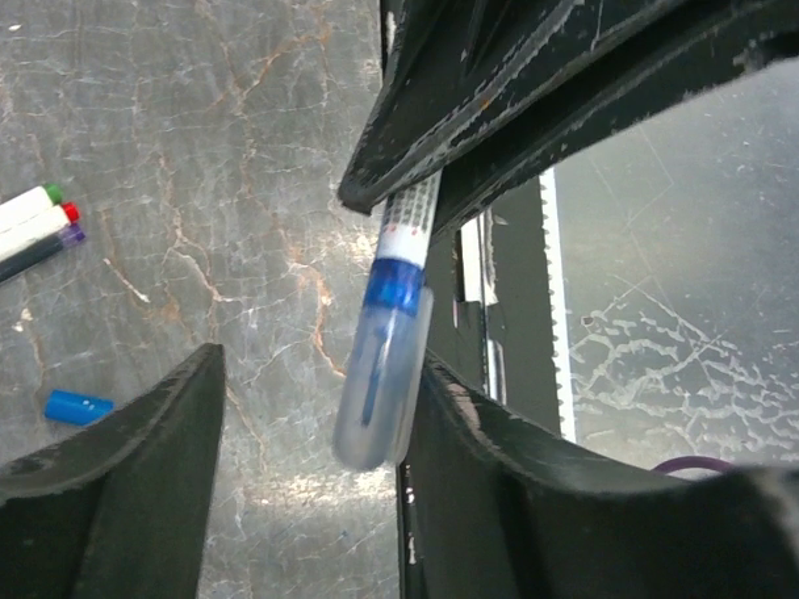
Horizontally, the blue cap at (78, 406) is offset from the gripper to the left.
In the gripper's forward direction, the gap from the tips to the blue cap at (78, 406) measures fifty-four millimetres.
